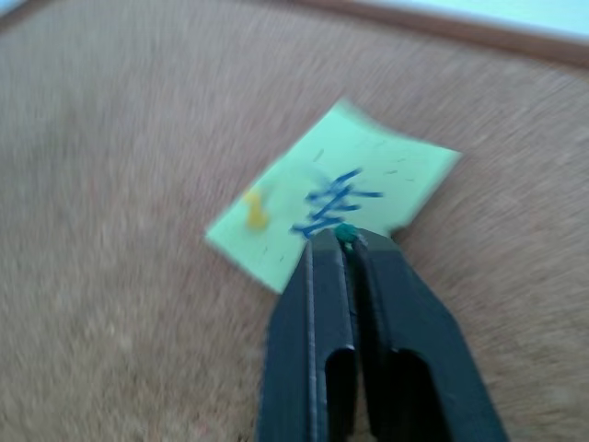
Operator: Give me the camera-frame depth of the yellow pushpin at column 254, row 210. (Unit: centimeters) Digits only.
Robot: 12
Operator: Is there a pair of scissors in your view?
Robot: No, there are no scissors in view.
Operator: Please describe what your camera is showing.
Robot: Dark gripper jaws with a small green object at their tips are in front of a light green note with blue marks and a yellow pin on a brown, cork-like board.
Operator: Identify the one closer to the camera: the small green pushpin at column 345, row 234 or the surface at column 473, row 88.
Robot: small green pushpin at column 345, row 234
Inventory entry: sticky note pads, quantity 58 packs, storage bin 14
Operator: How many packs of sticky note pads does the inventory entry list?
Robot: 58 packs
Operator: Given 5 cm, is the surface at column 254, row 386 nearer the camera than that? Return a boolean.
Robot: False
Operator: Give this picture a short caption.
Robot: Gripper at a note on a corkboard
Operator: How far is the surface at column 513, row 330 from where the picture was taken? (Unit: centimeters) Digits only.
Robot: 9
